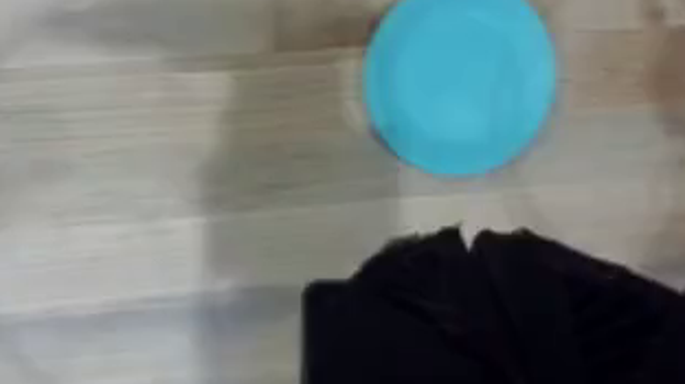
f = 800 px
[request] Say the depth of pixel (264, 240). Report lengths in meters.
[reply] Estimated at 0.474 meters.
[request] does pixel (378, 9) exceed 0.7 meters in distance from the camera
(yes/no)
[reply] no
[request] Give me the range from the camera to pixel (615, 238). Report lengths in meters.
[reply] About 0.515 meters.
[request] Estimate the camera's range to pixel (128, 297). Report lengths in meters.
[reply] 0.463 meters.
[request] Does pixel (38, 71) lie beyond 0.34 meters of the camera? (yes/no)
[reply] yes
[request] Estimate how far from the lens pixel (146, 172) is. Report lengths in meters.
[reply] It's 0.456 meters away.
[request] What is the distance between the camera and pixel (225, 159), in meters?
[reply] The camera is 0.463 meters from pixel (225, 159).
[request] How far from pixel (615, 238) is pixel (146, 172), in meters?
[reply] That's roughly 0.293 meters.
